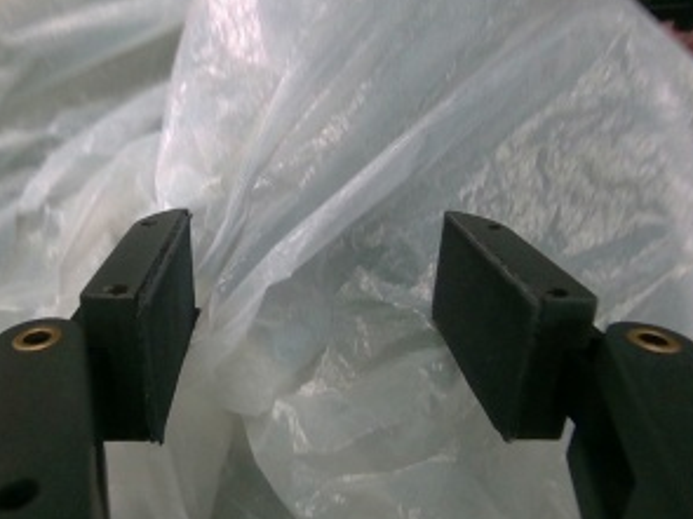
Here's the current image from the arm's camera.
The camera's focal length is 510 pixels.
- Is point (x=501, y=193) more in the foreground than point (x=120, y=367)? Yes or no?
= no
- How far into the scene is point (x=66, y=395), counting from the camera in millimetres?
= 59
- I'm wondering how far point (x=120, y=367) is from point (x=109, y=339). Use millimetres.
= 5
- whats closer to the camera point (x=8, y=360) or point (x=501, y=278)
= point (x=8, y=360)
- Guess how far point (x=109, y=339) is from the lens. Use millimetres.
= 73
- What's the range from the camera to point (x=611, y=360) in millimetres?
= 74
